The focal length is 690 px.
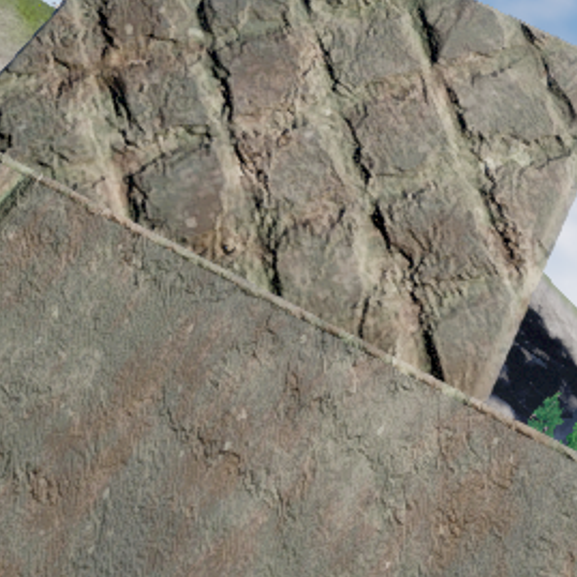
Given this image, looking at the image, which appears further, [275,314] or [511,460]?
[275,314]

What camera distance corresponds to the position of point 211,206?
1.59 m

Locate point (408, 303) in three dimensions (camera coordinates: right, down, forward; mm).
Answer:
(266, 26, 1486)

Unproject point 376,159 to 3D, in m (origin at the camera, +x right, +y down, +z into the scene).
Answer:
(0.21, -0.31, 1.57)

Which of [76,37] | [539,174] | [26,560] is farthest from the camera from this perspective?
[76,37]

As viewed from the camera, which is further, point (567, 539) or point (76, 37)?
point (76, 37)

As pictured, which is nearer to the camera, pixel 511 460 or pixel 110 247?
pixel 511 460

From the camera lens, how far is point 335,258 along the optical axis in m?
1.53

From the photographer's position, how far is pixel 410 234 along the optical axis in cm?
152

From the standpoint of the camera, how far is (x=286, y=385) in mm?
1119

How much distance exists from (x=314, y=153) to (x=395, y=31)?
394 millimetres

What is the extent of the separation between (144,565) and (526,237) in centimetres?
95

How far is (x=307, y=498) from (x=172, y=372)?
28cm

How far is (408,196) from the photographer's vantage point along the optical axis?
5.05 feet

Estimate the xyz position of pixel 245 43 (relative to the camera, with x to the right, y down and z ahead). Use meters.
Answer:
(-0.10, -0.61, 1.68)

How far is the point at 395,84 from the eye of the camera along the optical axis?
5.28ft

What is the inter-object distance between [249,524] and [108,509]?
0.66 feet

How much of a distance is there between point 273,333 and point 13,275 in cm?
42

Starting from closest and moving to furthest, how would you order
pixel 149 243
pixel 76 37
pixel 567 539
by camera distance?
pixel 567 539, pixel 149 243, pixel 76 37

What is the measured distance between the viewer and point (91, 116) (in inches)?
65.8

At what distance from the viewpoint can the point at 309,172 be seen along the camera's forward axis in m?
1.58

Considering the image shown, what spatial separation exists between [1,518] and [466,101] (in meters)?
1.20

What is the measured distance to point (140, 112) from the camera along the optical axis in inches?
65.4
